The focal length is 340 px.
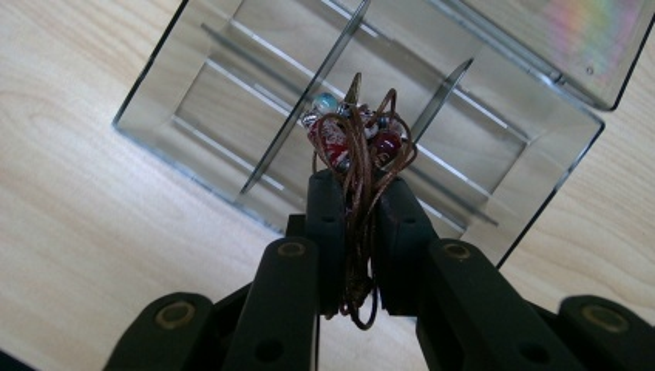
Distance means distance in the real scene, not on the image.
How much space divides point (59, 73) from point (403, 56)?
195mm

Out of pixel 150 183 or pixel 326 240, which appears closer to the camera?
pixel 326 240

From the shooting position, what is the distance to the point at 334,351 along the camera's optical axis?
0.682 feet

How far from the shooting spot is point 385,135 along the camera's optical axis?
98 mm

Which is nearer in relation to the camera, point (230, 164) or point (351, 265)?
point (351, 265)

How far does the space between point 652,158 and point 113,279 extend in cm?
32.5

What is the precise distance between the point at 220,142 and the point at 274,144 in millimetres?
31

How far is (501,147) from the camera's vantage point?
7.50 inches

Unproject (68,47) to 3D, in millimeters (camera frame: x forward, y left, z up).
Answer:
(188, 145, 78)

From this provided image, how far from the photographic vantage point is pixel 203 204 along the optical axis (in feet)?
0.647

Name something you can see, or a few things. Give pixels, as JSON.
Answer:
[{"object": "clear plastic compartment box", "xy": [234, 85]}]

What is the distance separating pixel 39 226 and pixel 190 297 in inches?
8.01

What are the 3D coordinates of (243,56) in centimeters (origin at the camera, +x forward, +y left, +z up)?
(18.5, 4.6, 7.1)

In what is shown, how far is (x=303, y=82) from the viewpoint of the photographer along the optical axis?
0.187 meters

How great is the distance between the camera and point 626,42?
0.607 ft

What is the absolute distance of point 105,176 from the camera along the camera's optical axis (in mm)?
196

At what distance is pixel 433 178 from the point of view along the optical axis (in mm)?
194

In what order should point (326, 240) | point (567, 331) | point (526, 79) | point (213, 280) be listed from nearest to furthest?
point (567, 331)
point (326, 240)
point (526, 79)
point (213, 280)
